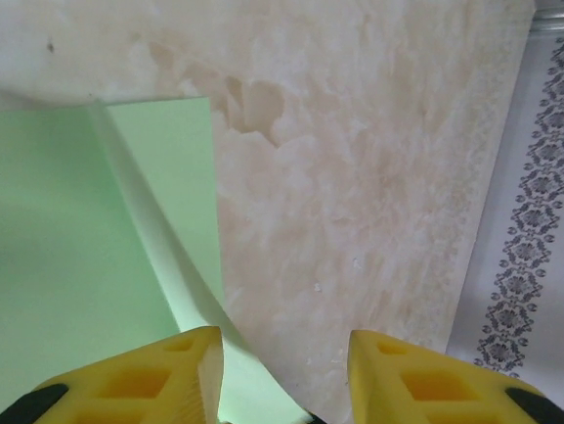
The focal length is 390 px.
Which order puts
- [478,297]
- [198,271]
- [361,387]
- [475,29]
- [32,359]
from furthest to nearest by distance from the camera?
[478,297] > [475,29] > [198,271] > [32,359] > [361,387]

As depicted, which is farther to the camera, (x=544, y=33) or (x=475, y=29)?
(x=544, y=33)

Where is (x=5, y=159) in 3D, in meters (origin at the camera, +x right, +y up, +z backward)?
(-0.076, 0.014, -0.104)

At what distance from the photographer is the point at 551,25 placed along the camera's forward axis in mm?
679

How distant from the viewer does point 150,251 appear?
14.7cm

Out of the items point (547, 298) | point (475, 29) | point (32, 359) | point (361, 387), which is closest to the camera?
point (361, 387)

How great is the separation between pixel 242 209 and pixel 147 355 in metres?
0.111

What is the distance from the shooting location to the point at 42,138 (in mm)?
110

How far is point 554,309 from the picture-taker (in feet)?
2.039

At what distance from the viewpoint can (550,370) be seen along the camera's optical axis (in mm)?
610

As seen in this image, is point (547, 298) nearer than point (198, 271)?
No

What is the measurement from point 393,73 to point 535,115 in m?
0.560

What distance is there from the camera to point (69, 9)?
0.108 meters

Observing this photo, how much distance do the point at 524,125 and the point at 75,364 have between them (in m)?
0.789

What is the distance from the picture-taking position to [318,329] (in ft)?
0.877

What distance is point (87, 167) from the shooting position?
122mm

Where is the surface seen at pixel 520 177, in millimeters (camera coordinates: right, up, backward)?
(428, 61, -682)

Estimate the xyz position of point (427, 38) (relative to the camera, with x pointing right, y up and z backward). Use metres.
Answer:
(0.121, 0.144, -0.315)

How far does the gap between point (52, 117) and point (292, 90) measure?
115mm

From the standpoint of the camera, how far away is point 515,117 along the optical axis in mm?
703

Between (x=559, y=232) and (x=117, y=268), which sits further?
(x=559, y=232)

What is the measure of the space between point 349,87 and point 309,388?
20.7cm

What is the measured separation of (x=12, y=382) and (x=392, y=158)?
273 millimetres
